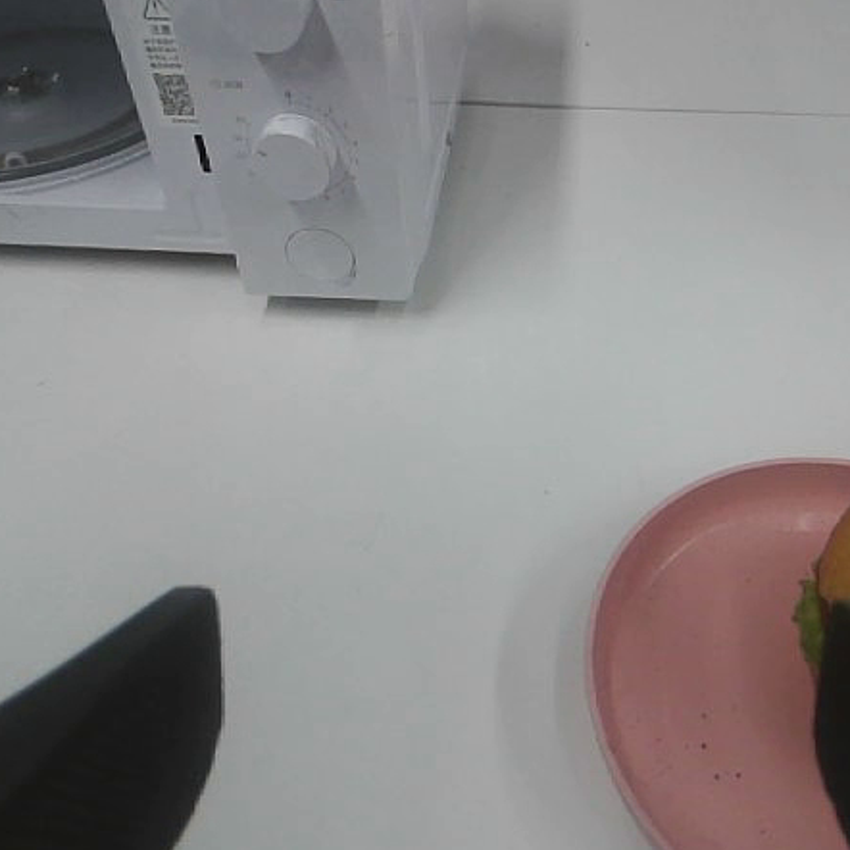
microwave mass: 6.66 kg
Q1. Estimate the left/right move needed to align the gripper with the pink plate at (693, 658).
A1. Right by 70mm.

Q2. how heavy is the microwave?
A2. the microwave has a mass of 6.66 kg.

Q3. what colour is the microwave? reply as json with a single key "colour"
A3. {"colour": "white"}

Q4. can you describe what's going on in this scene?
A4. a microwave sits on a pale surface at the top left, with its turntable visible inside. at the lower right there's a round plate with some food that looks like a burger, partly cut off by the edge of the photo. two dark gripper fingers reach in from the bottom corners.

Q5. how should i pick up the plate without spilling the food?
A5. grip the rim and keep it level

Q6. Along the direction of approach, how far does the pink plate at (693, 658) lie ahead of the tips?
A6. 219mm.

